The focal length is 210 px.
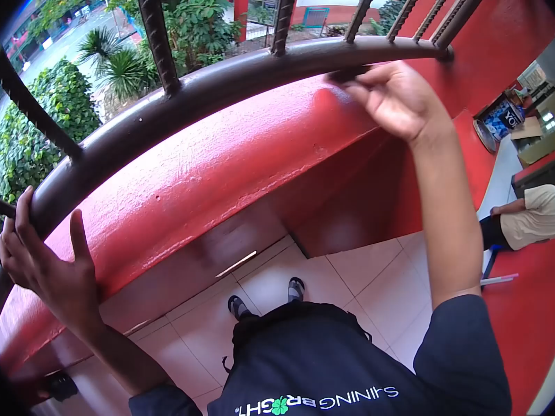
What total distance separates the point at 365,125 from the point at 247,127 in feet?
0.542

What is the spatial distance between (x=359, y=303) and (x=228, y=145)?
1541mm

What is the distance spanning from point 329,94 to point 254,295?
1302mm

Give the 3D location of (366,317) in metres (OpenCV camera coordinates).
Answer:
(0.678, 0.850, 1.384)

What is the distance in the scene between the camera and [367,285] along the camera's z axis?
1.370 metres

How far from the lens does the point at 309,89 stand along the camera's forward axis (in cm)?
27.6

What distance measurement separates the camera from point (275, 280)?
1386mm

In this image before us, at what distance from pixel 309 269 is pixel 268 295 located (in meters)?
0.348

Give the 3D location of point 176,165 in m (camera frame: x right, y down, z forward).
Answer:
(-0.114, -0.047, 0.220)

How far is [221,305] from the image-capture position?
1277mm

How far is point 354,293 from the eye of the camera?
4.646 feet

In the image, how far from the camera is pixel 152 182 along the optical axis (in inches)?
8.29

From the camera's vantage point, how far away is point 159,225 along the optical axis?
0.656 ft

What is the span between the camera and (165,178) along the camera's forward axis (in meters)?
0.215

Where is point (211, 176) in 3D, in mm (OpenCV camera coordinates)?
(-72, -34, 222)

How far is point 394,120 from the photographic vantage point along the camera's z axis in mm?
190
